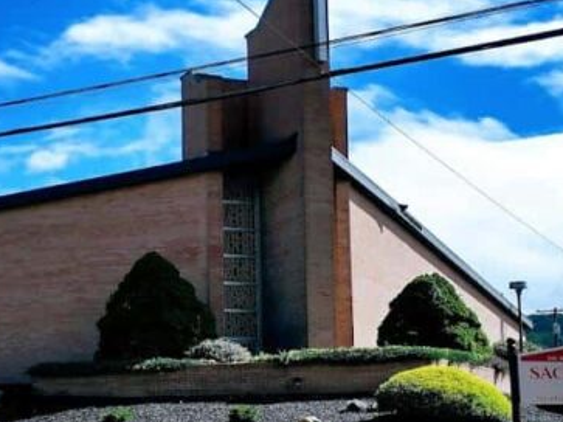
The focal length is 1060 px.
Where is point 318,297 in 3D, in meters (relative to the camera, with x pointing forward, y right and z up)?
(25.36, 0.88, -2.07)

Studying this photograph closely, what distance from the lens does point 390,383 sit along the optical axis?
724 inches

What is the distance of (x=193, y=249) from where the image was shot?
2665 cm

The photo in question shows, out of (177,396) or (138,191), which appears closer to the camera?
(177,396)

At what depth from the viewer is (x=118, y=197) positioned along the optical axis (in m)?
27.6

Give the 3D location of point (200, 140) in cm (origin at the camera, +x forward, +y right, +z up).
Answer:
(3133, -238, 205)

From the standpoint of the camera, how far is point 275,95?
2876 cm

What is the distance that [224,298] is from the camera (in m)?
26.9

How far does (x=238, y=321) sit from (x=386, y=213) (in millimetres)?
6390

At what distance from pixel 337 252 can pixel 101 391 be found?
729 cm

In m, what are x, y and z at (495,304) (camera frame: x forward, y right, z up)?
(43.50, 8.70, -3.86)

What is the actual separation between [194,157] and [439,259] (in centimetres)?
1074

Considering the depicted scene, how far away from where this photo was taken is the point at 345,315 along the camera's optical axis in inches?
1062

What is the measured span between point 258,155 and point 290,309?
3935 millimetres

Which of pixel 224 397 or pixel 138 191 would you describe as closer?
pixel 224 397

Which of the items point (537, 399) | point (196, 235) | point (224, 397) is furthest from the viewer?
point (196, 235)

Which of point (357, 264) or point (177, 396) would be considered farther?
point (357, 264)

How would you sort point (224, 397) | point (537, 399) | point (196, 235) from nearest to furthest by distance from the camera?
point (537, 399) < point (224, 397) < point (196, 235)

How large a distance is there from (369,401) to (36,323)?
10.3 metres

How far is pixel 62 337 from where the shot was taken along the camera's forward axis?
2720 cm

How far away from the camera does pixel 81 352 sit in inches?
1058

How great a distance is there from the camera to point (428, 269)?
3499 cm

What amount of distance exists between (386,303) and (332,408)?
1010 cm
